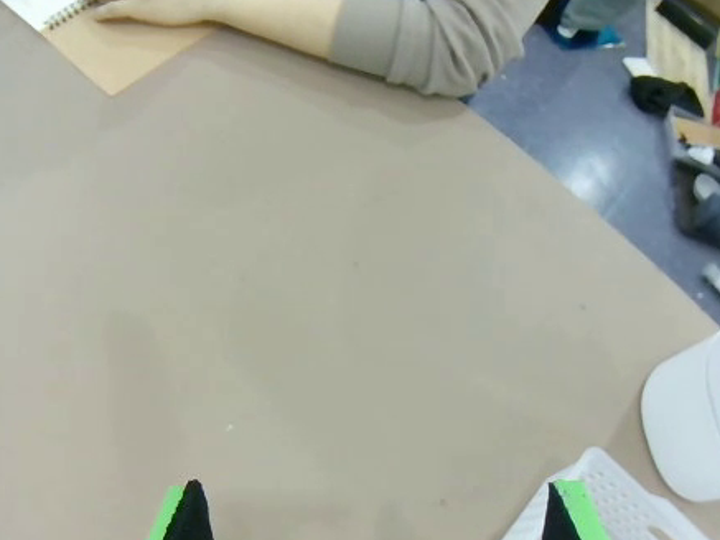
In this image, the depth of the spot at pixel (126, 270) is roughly 44.0cm.
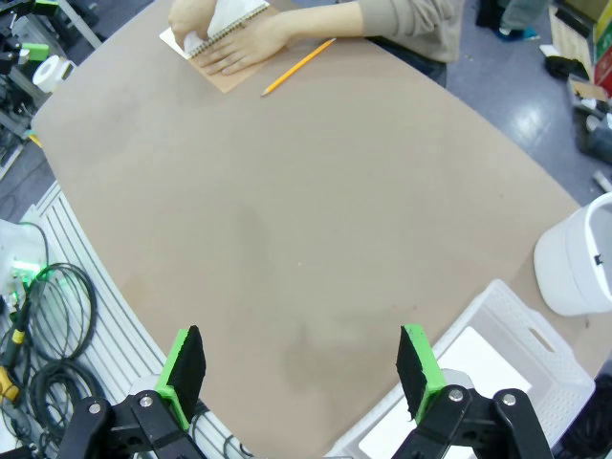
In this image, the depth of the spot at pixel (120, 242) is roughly 50.5cm.
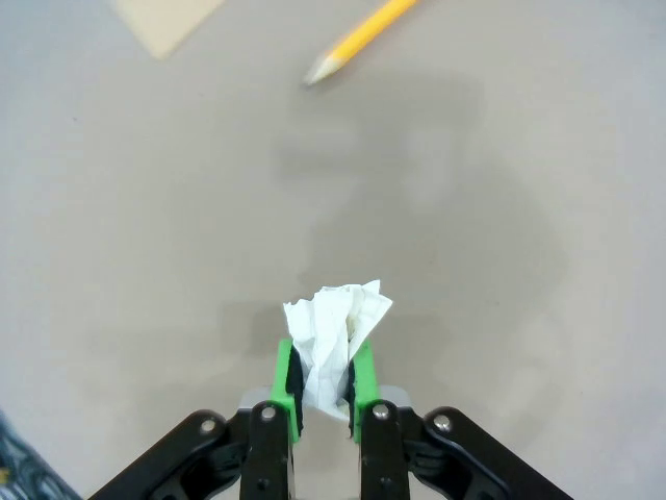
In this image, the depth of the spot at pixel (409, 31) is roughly 13.9cm.
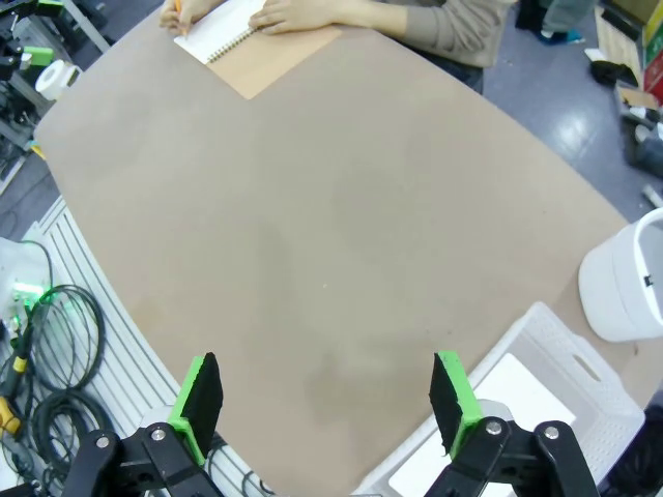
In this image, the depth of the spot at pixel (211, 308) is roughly 47.1cm.
